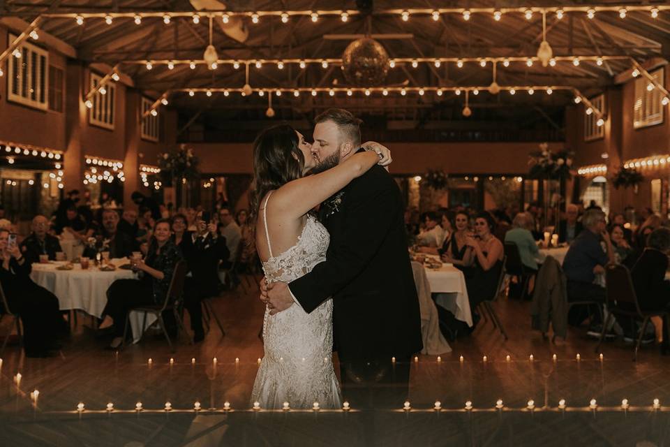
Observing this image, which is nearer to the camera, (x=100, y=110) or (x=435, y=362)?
(x=435, y=362)

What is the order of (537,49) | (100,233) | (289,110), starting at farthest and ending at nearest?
(289,110)
(537,49)
(100,233)

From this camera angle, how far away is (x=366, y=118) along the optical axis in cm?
2877

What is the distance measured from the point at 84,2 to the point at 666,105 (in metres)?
12.0

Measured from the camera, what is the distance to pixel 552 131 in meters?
26.7

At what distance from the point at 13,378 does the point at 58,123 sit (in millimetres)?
15468

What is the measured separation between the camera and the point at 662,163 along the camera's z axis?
57.2 ft

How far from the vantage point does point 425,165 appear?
27.1 meters

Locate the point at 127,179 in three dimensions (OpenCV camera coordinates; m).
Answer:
(-5.54, -1.18, 21.50)

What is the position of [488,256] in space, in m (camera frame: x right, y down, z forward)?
(1.51, 0.33, 7.96)

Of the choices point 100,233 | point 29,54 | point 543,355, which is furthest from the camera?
point 29,54

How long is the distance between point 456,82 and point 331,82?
3.86 metres

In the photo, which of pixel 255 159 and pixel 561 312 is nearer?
pixel 255 159

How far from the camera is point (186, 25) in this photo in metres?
16.8

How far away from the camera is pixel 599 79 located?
21.3 m

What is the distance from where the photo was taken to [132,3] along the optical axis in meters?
15.5

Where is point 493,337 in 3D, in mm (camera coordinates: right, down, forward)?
(1619, 1164, 8219)

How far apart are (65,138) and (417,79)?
11.7 m

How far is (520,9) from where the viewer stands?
1123 centimetres

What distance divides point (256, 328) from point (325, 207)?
20.4 feet

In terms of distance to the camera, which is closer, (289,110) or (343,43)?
(343,43)

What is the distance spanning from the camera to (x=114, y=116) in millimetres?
20578

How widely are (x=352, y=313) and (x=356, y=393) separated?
0.50 m
